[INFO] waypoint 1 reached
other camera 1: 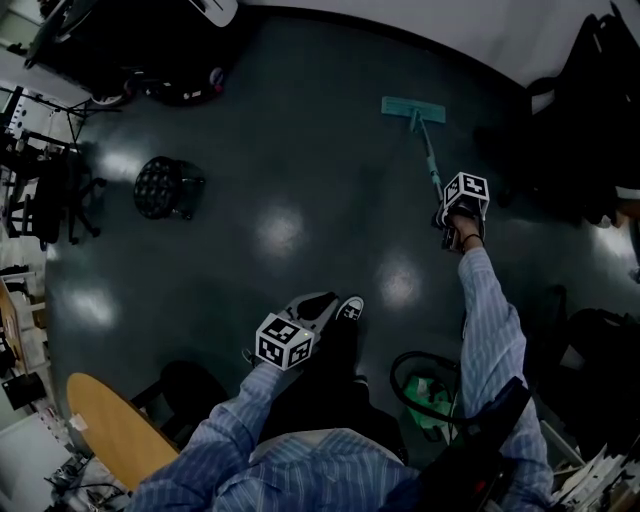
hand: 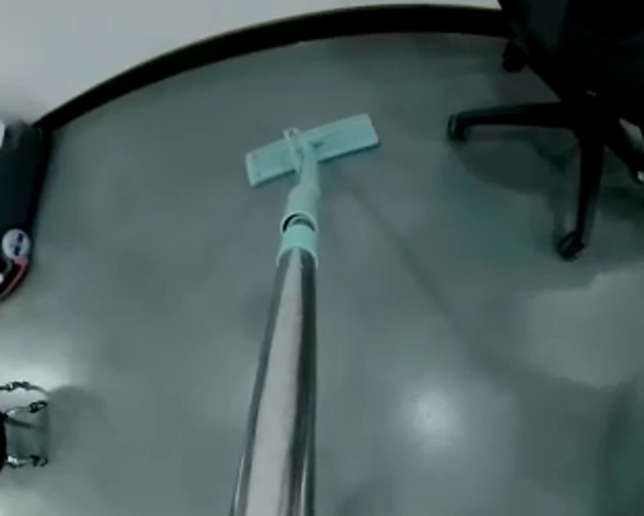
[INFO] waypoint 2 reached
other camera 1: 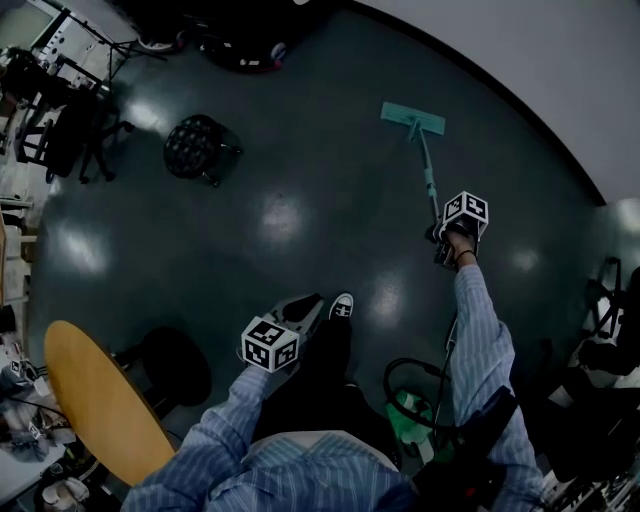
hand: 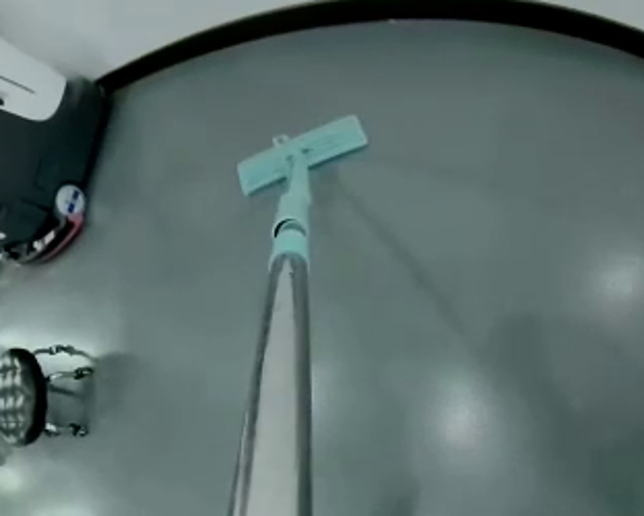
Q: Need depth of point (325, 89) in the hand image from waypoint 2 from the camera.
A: 98.9 cm
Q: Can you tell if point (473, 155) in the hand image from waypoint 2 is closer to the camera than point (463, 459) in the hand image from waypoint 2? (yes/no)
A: no
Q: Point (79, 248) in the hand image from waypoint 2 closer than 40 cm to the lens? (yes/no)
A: no
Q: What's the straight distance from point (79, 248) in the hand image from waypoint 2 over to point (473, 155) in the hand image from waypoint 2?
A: 136.3 cm
